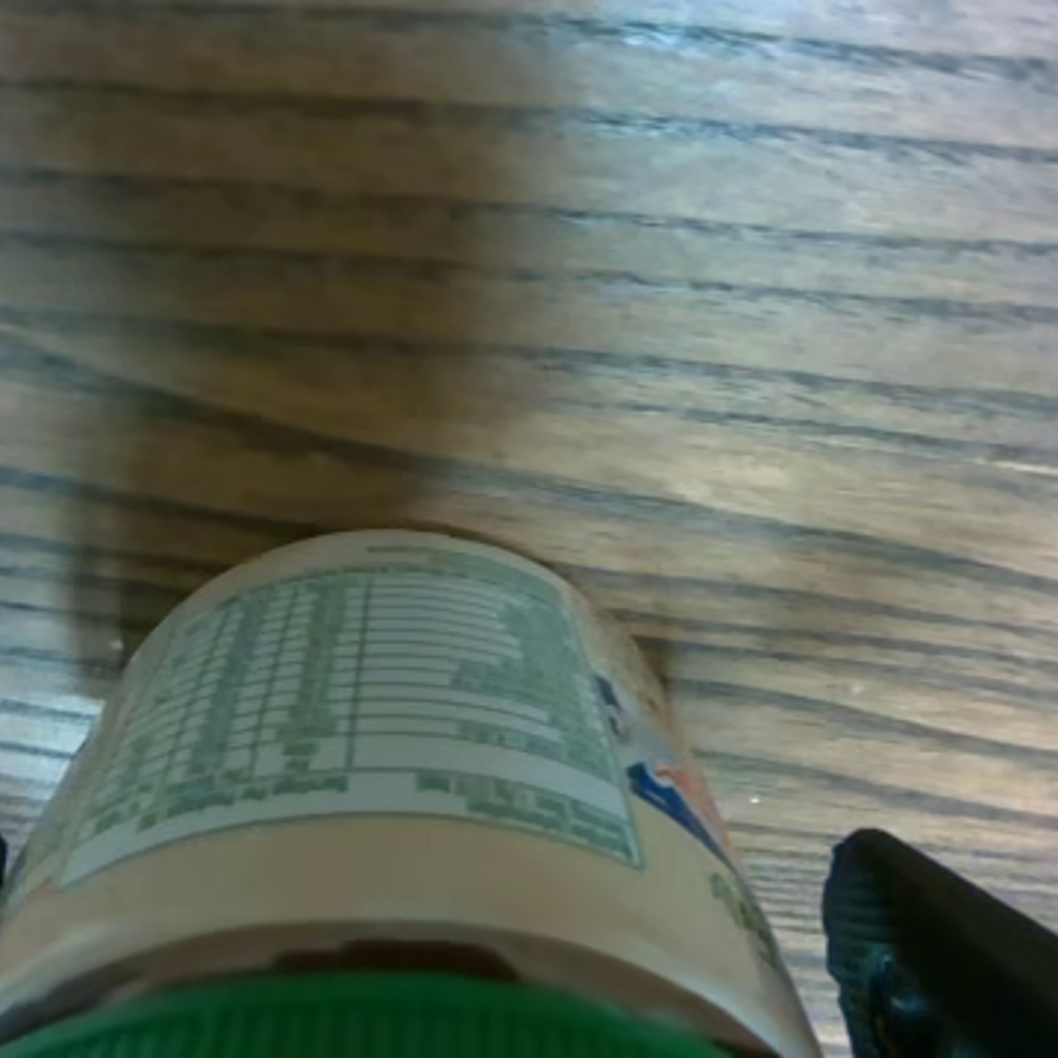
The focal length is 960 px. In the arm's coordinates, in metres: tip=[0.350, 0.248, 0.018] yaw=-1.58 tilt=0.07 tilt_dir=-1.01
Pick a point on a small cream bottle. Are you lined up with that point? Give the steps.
Small cream bottle: at (362, 706)
Spot straight below the gripper: (429, 737)
Gap right in the picture ≈ -0.006 m
Gap up in the picture ≈ 0.027 m
Picture right, in the arm's axes = (cos(yaw), sin(yaw)) = (cos(-1.58), sin(-1.58)) = (-0.009, -1.000)
Picture up, in the arm's axes = (-sin(yaw), cos(yaw)) = (1.000, -0.009)
Move = gap right × picture right + gap up × picture up = -0.006 × (-0.009, -1.000) + 0.027 × (1.000, -0.009) = (0.027, 0.006) m
New position = tip + move = (0.350, 0.248) + (0.027, 0.006) = (0.377, 0.254) m
Length of the move = √(0.027² + 0.006²) = 0.028 m
Lined up (within 0.02 m)? 0.028 ≥ 0.02, so no
